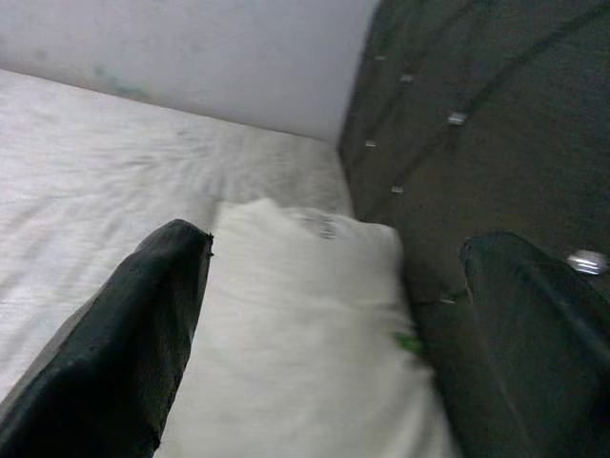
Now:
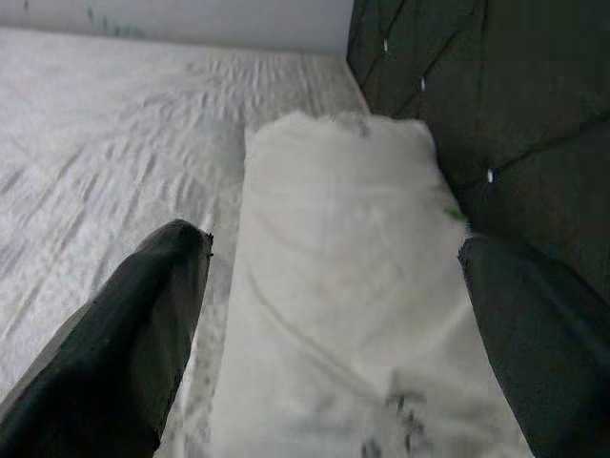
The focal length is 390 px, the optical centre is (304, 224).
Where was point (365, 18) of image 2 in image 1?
[357, 114]
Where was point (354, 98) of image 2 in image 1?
[335, 188]
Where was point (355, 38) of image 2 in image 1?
[346, 130]
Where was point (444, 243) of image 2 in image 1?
[383, 376]
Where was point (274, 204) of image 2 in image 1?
[214, 300]
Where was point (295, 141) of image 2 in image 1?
[256, 231]
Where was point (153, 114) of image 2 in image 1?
[131, 177]
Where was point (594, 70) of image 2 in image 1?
[543, 220]
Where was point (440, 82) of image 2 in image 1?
[411, 192]
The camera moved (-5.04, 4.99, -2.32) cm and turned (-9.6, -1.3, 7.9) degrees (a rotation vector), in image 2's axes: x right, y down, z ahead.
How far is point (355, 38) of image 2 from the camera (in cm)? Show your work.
Same point in image 1: (346, 130)
Lens distortion: small
Without the rotation = (346, 130) rotated by (9.6, 1.3, -7.9) degrees = (339, 51)
Shift in x = 339 − 355 = -16 px
Pixels from centre = 339 − 304 = 35 px
Depth = (focal length × move right − pixels from centre × move ahead) / shift = (390 × (-5.04) − 35 × (-2.32)) / (-16) = (-1965.6 − (-81.2)) / (-16) = -1884.4 / (-16) = 117.8 cm
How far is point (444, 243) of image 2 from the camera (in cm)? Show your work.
Same point in image 1: (383, 376)
Lens distortion: small
Without the rotation = (383, 376) rotated by (9.6, 1.3, -7.9) degrees = (403, 293)
Shift in y = 293 − 243 = 50 px
Pixels from centre = 293 − 224 = 69 px
Depth = (focal length × move down − pixels from centre × move ahead) / shift = (390 × 4.99 − 69 × (-2.32)) / 50 = (1946.1 − (-160.08)) / 50 = 2106.18 / 50 = 42.1 cm
